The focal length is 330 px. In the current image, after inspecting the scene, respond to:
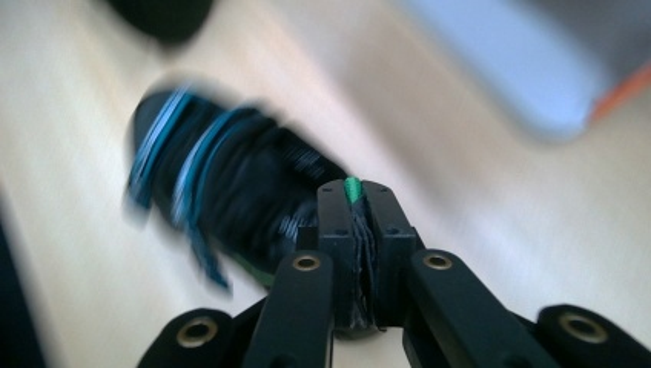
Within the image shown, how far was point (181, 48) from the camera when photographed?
0.25 m

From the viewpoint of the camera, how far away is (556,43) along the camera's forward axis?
0.23 m

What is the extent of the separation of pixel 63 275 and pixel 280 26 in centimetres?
22.1

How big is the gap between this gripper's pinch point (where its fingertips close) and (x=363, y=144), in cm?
11.4

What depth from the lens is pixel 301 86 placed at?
23.6 centimetres

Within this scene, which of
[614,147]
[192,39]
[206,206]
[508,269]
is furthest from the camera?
[192,39]

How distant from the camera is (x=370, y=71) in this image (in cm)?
23.8

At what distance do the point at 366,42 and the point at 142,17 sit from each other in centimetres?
15.4

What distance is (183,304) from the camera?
0.19 m

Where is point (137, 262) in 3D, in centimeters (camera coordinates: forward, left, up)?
(20.1, 11.4, -4.8)

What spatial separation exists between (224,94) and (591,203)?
249 millimetres

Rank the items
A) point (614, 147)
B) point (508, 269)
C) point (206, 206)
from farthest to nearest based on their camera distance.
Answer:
1. point (614, 147)
2. point (508, 269)
3. point (206, 206)

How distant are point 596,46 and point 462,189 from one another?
5.58 inches

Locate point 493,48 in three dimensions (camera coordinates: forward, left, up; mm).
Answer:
(230, -117, 94)

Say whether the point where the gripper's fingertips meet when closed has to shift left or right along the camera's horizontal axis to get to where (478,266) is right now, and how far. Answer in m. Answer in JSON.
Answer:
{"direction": "right", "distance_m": 0.081}

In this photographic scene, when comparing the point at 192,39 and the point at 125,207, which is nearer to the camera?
the point at 125,207

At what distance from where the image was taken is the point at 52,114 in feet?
0.78

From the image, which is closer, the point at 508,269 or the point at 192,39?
the point at 508,269

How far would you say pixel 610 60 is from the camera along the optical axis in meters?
0.22

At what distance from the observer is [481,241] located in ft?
0.65

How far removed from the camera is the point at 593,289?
0.19 metres

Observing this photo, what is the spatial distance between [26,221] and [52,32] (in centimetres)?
15.2

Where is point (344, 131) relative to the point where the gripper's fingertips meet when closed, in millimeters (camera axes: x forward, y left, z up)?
(112, -4, 42)

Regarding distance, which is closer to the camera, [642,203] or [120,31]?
[642,203]

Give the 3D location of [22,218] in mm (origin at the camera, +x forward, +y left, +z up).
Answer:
(212, 194, -22)

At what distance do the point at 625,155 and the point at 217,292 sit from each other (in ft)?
0.88

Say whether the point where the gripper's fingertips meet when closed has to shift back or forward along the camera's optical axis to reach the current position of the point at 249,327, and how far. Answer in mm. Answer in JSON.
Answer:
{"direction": "back", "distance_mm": 52}
